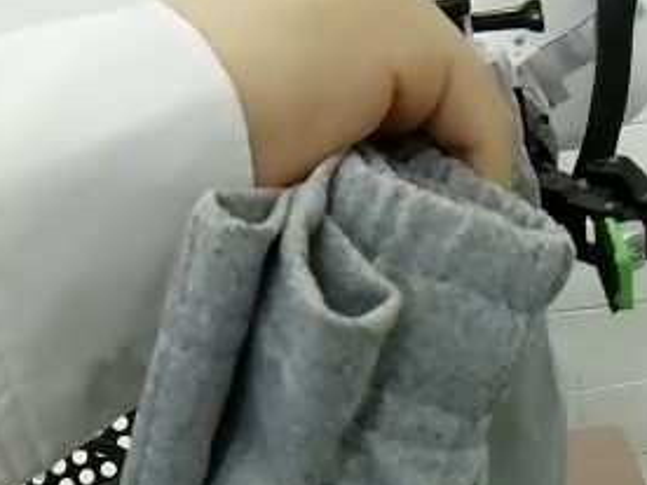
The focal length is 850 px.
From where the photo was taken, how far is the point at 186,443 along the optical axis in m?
0.125

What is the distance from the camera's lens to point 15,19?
172.8 centimetres

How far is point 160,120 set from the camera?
0.465 ft

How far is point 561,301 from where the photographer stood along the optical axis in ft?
5.691

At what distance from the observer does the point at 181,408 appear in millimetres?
125

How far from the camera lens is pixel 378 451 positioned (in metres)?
0.132

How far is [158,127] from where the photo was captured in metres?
0.141

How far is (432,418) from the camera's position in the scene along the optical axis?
132 millimetres

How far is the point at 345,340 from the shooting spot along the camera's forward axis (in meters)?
0.121
